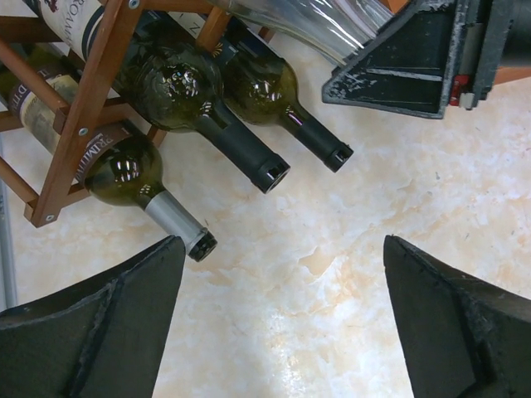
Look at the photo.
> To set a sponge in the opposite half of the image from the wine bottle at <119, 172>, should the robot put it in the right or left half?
Right
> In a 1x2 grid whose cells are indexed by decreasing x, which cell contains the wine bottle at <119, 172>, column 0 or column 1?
Column 1
